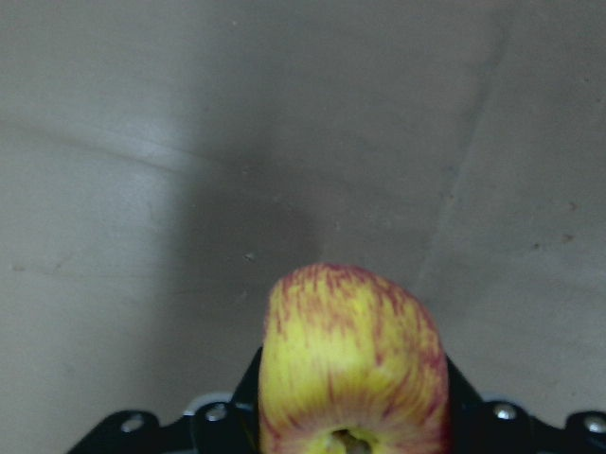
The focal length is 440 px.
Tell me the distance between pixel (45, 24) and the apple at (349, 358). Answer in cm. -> Approximately 19.6 cm.
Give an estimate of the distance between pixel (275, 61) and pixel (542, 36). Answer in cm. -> Approximately 11.2 cm.
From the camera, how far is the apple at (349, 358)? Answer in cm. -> Approximately 10.9 cm.
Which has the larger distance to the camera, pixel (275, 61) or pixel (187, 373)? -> Pixel (187, 373).
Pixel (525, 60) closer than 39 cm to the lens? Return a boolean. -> True
